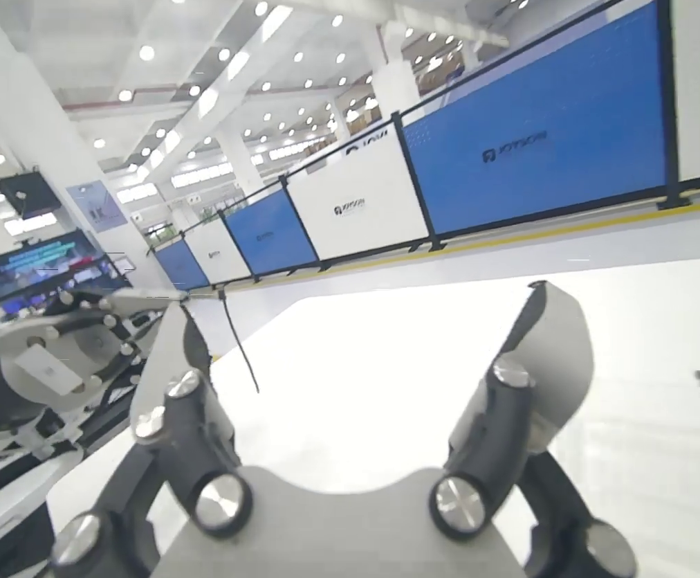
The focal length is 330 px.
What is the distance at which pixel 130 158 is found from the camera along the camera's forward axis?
6.429 meters

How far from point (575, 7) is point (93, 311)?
8.528 m

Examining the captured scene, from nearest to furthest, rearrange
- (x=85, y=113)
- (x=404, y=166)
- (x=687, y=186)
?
(x=687, y=186) < (x=404, y=166) < (x=85, y=113)

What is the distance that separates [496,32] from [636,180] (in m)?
6.777

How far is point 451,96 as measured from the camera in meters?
2.151

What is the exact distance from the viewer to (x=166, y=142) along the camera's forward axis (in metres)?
6.538

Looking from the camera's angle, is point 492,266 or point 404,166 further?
point 404,166

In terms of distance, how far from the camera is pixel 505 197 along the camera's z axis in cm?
224.6

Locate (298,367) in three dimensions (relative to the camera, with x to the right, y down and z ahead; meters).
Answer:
(-0.081, 0.128, 0.512)

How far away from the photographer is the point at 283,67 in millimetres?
7105

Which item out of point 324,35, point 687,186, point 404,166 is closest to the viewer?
point 687,186

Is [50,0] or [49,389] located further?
[50,0]

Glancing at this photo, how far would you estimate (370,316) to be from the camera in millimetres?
579

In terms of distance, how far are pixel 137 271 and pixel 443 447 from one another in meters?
6.045

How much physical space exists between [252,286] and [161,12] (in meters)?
5.408

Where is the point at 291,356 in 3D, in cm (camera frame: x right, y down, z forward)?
(-10.0, 12.0, 55.6)

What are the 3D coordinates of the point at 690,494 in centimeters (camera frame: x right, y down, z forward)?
(20.3, 12.2, 18.1)

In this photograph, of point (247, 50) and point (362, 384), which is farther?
point (247, 50)

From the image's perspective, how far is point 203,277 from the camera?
16.614 ft

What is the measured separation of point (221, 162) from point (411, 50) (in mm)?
4886

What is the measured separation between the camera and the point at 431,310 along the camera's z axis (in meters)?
0.509

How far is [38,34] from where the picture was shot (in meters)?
4.694

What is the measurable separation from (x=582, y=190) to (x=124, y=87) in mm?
7965
